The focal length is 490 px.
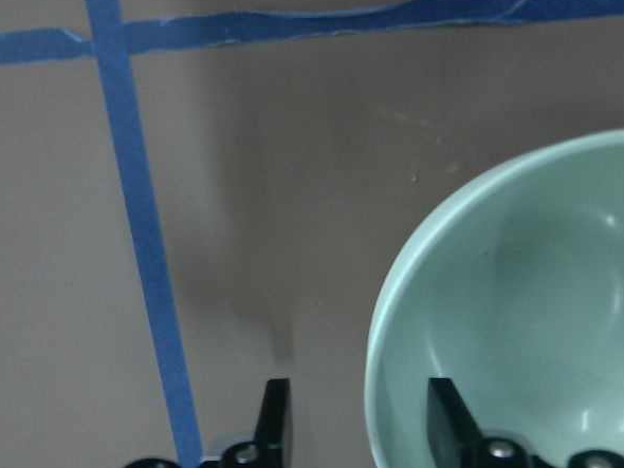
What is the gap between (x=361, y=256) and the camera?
0.175 m

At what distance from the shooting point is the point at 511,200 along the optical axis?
0.514 ft

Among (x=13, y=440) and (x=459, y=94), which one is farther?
(x=13, y=440)

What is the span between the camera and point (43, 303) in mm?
174

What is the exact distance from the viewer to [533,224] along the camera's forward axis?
164mm

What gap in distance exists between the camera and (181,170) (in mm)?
165

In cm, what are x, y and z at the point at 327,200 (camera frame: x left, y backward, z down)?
(-0.5, -17.0, -1.2)

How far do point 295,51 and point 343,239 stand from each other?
65mm

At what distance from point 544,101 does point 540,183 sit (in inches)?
1.32

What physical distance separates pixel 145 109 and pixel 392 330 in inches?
4.20

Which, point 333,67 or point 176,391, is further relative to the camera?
point 176,391

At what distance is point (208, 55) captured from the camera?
0.157 m

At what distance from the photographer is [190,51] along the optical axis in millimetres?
156

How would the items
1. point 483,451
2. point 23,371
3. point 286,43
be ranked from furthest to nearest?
point 23,371
point 286,43
point 483,451

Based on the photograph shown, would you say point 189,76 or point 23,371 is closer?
point 189,76

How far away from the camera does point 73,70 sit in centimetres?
15.6

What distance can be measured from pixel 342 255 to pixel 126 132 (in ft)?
0.273

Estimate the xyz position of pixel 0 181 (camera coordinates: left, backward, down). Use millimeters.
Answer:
(103, -163, -17)

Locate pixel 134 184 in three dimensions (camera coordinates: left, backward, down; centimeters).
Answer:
(5.9, -16.5, -1.7)

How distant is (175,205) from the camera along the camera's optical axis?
16.8 cm

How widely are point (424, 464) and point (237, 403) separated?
0.072 metres

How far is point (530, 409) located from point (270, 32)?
0.535 ft

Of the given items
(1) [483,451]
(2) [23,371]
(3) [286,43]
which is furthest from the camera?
(2) [23,371]
